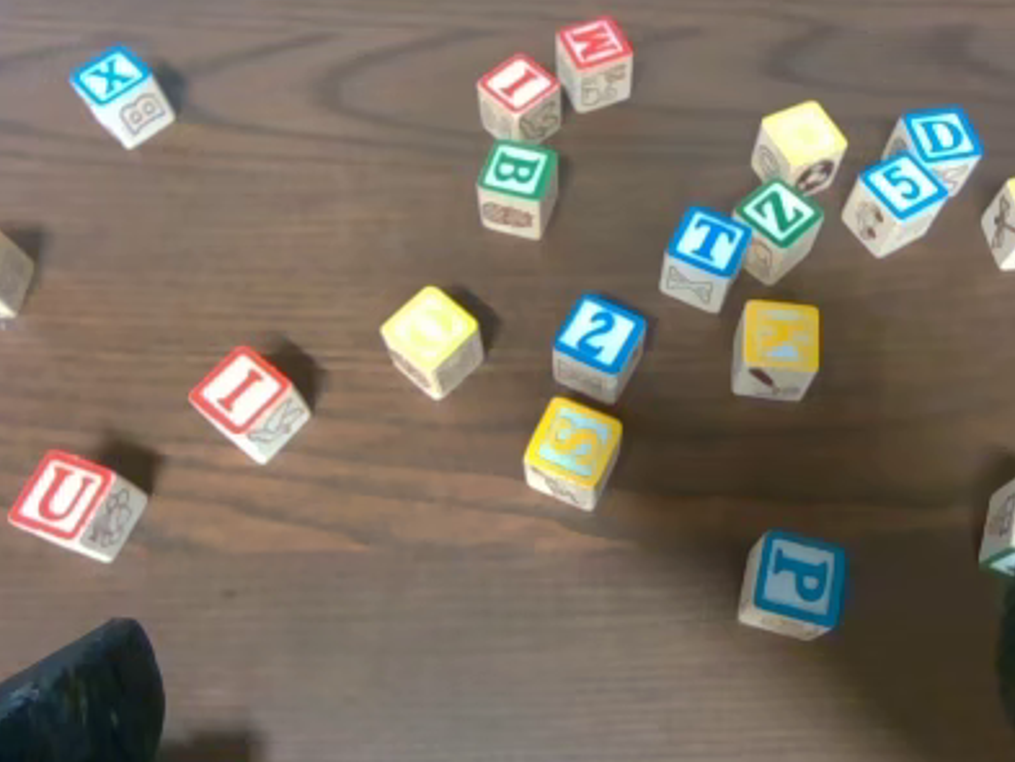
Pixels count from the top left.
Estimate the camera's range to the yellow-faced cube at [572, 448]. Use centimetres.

32.0

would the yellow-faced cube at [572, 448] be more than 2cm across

Yep.

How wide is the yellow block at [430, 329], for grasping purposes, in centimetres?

3.1

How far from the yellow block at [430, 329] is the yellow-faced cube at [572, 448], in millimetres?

78

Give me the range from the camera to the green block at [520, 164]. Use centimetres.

38.0

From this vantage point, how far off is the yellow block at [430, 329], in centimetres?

34.3

